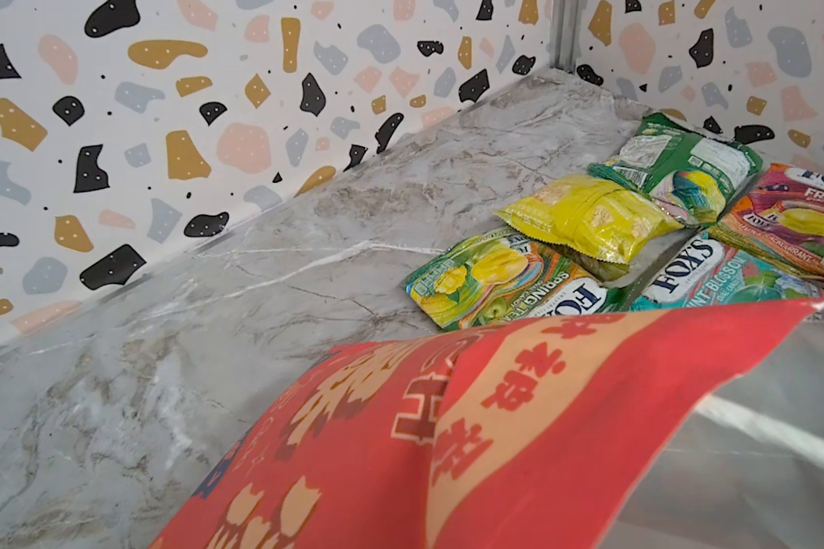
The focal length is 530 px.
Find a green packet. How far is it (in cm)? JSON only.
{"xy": [691, 171], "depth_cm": 52.1}
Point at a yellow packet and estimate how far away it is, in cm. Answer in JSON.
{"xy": [587, 213], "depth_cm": 47.0}
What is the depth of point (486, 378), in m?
0.123
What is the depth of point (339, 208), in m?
0.569
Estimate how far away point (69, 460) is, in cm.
38.5
